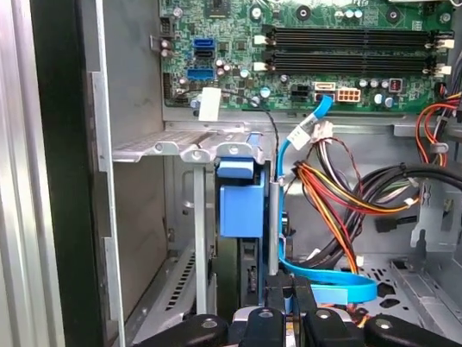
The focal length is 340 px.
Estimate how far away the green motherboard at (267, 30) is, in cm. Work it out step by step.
Physical size: about 24.1 cm
Edge pixels: (161, 30), (450, 30)
Size in the image = 450 - 161 = 289 px
Depth = focal length * physical size / size in the image = 340 * 24.1 / 289 = 28.4 cm
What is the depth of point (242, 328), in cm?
10.8
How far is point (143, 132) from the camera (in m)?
0.267
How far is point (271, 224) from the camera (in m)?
0.181
